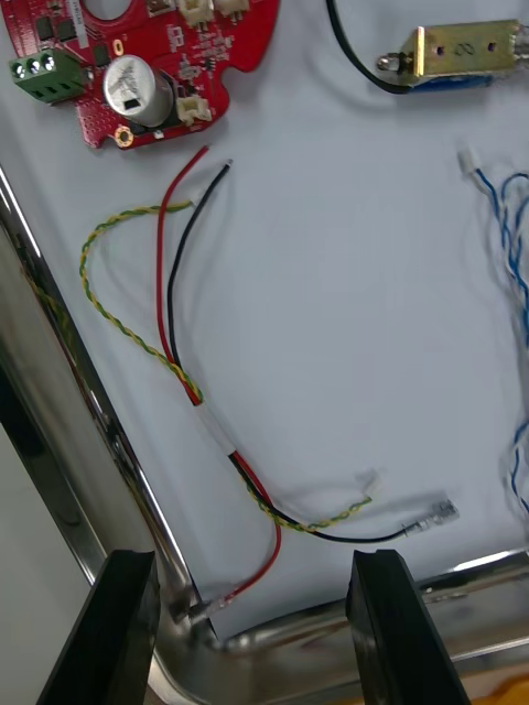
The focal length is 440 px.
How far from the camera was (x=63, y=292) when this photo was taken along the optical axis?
162 mm

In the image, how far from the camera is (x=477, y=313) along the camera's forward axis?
0.160 m

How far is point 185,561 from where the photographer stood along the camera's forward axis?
0.625 ft

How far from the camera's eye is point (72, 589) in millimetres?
203

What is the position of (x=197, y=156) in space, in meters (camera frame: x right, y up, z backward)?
(-0.020, 0.067, -0.148)

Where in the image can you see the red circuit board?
(142, 55)

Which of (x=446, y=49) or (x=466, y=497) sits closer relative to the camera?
(x=446, y=49)

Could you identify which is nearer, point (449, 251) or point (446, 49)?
point (446, 49)

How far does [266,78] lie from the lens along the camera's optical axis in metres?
0.142

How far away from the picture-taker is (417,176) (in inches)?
5.83

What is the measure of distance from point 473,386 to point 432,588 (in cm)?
9.2

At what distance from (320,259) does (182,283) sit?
51 mm

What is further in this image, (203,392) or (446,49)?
(203,392)

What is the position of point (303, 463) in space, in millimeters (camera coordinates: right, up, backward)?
(20, -45, -177)

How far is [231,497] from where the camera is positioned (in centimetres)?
18.2

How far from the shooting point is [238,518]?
0.184m

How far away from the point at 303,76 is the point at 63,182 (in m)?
0.089

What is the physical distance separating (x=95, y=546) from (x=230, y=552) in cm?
6.0
